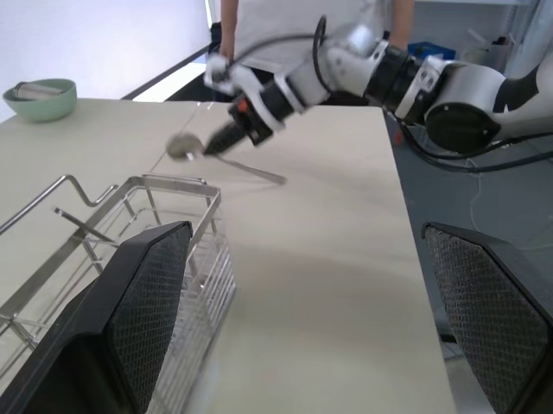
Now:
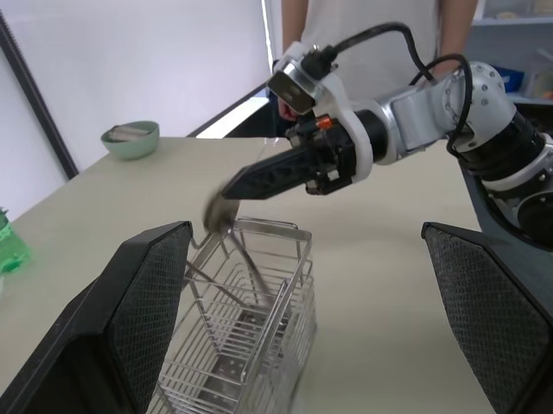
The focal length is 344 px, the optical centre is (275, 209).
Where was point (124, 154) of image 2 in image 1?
[34, 116]
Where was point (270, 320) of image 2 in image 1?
hidden
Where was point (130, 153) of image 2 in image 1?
[43, 113]
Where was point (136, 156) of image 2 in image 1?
[50, 117]
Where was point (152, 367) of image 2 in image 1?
on the gripper
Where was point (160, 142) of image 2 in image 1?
[78, 104]
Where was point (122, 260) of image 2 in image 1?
on the gripper
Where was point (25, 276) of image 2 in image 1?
out of view
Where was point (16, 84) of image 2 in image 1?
out of view
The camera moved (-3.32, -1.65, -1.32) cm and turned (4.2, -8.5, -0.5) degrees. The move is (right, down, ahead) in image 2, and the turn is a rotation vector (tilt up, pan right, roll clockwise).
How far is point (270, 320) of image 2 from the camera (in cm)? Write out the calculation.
Match in image 1: hidden, so can't triangulate
Depth ≈ 22.0 cm
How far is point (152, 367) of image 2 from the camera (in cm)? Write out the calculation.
Match in image 1: it moves with the camera, so can't triangulate
Depth ≈ 7.1 cm
